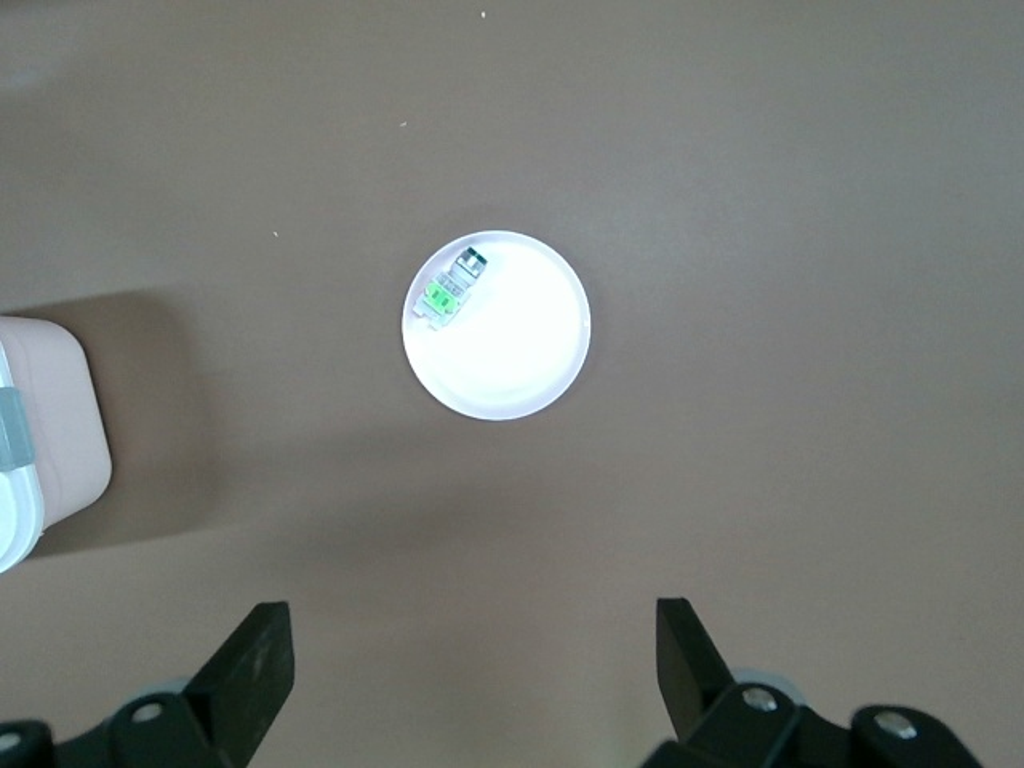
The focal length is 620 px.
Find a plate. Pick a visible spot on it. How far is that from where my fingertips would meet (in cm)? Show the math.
Where the fingertips would meet: at (475, 612), depth ≈ 16.4 cm
Plate: at (509, 352), depth ≈ 62.2 cm
Ahead = object depth - fingertip depth = 62.2 - 16.4 = 45.8 cm
Right of the fingertips ≈ 0.5 cm
Down from the fingertips ≈ -9.3 cm
Total distance = √(ahead² + right² + down²) = √(45.8² + 0.5² + (-9.3)²) = 46.7 cm
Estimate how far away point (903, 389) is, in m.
0.622
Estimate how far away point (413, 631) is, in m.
0.659
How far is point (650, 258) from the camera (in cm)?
61.3
